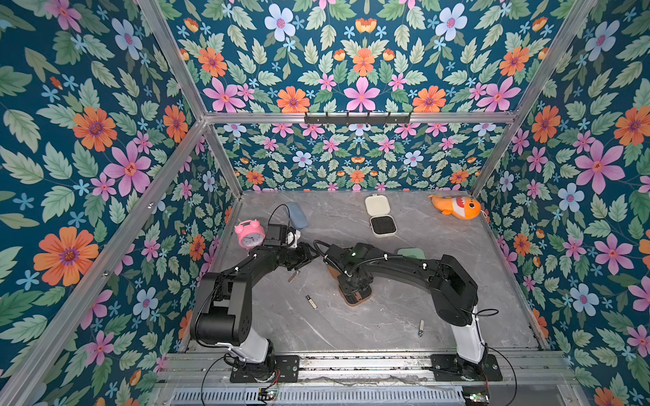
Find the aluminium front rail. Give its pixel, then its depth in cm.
(172, 368), 76.6 cm
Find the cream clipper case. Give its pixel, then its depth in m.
(383, 224), 1.098 m
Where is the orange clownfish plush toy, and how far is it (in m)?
(461, 207), 1.060 m
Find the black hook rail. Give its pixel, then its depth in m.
(367, 119), 0.936 m
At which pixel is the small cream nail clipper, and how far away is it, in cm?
(315, 306), 87.5 cm
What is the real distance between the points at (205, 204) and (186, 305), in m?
0.385
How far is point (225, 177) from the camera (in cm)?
116.1
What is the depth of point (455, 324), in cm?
52.2
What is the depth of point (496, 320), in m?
0.853
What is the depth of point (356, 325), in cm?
83.8
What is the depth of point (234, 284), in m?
0.476
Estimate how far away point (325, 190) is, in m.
1.258
